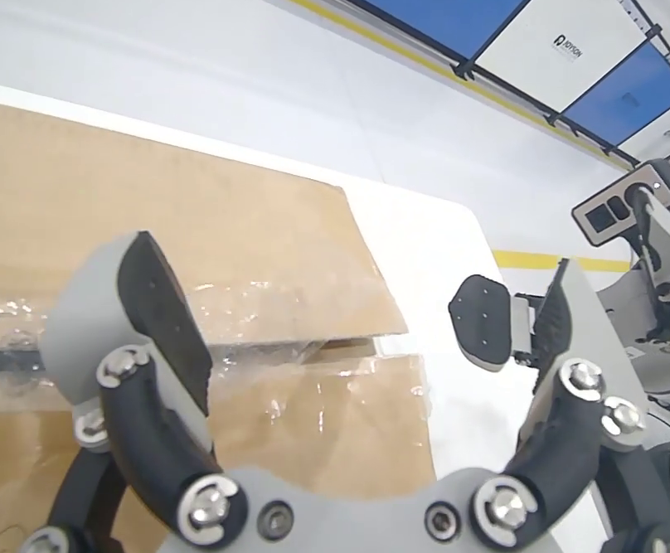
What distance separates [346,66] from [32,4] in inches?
52.73

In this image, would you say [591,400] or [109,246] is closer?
[591,400]

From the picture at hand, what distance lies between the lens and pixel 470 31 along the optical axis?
2603 millimetres

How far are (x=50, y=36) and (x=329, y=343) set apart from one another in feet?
4.848

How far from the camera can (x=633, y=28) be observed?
9.209ft

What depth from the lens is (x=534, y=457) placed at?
69 mm

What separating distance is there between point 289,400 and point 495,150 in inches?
108.61

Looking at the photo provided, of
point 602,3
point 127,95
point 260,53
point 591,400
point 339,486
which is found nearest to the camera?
point 591,400

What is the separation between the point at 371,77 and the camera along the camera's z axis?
208.6 centimetres

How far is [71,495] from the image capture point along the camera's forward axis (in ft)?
0.259

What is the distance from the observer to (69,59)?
114.2 cm

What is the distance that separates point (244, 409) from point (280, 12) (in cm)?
220.8

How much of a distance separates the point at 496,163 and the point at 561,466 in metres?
2.696

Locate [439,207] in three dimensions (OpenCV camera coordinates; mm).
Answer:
(173, -114, 642)

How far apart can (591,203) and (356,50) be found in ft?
7.361

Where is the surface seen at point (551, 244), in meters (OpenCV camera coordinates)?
(1.325, -0.195, 2.341)

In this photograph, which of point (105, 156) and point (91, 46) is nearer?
point (105, 156)

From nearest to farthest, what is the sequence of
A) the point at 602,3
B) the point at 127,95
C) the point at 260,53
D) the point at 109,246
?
the point at 109,246 → the point at 127,95 → the point at 260,53 → the point at 602,3

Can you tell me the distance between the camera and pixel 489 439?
0.464 meters

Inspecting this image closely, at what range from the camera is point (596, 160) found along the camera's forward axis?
3799 millimetres

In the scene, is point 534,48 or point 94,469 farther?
point 534,48

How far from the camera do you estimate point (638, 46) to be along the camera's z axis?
9.750 feet

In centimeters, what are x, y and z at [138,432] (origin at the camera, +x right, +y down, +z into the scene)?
(-3.4, 2.7, 7.1)
